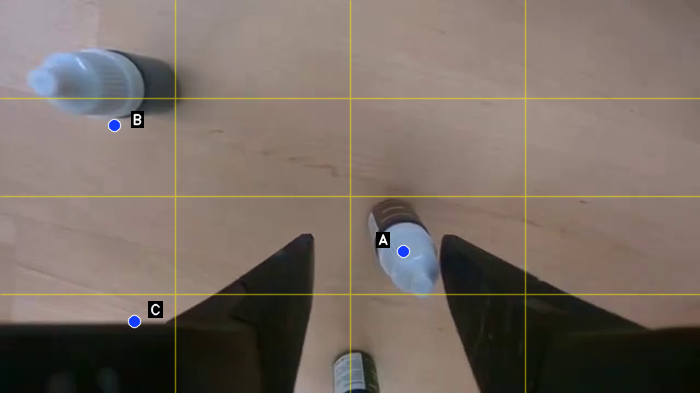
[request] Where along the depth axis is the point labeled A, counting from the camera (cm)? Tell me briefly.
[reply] Roughly 9.6 cm.
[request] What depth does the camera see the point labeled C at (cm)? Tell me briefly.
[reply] The depth is 14.1 cm.
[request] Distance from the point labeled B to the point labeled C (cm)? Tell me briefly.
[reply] They're about 7.8 cm apart.
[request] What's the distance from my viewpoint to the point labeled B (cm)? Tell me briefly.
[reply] I'd estimate 12.0 cm.
